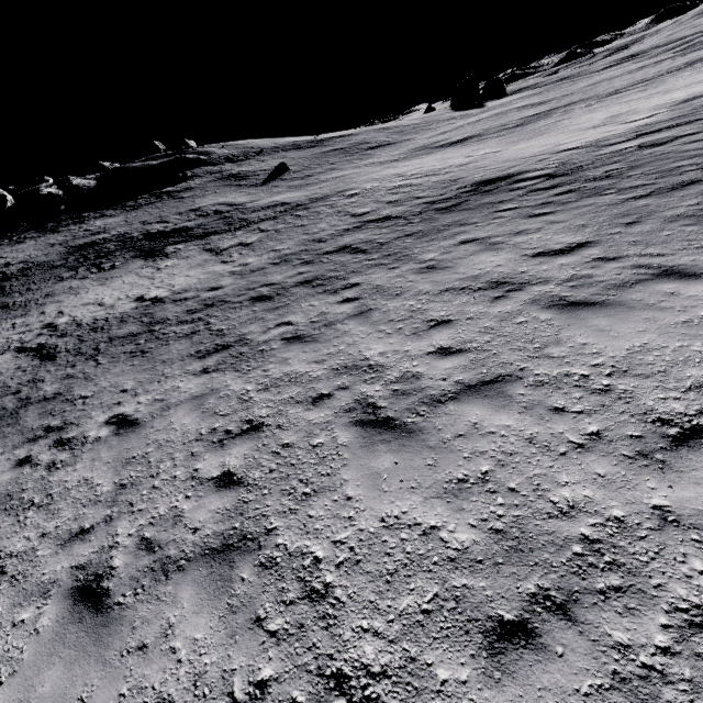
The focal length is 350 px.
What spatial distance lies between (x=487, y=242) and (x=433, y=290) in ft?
9.80

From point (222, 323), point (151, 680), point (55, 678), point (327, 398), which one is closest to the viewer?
point (151, 680)

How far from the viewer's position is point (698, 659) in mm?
2363

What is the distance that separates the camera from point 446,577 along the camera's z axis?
3240 millimetres

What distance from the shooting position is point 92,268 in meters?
24.4

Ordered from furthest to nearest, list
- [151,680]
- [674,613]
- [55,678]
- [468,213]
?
[468,213]
[55,678]
[151,680]
[674,613]

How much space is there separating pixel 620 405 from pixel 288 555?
167 inches

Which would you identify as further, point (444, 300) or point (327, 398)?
point (444, 300)

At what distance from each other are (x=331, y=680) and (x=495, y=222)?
467 inches

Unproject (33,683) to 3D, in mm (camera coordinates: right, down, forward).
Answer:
(-3251, 3397, 3594)

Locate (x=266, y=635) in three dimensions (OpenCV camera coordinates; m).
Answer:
(-0.80, 2.66, 3.30)

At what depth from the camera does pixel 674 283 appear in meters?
5.83

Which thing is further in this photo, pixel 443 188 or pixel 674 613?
pixel 443 188

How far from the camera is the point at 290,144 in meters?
64.1

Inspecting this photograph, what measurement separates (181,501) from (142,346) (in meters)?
7.96

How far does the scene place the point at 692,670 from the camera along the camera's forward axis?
91.7 inches

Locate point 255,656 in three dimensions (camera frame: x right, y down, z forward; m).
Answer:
(-0.87, 2.76, 3.18)

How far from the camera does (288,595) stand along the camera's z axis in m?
3.54

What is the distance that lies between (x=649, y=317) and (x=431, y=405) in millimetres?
3585

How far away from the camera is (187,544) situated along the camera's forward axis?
14.6ft

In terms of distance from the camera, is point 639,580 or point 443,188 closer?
point 639,580

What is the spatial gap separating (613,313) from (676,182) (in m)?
7.00

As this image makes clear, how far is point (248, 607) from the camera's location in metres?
3.56
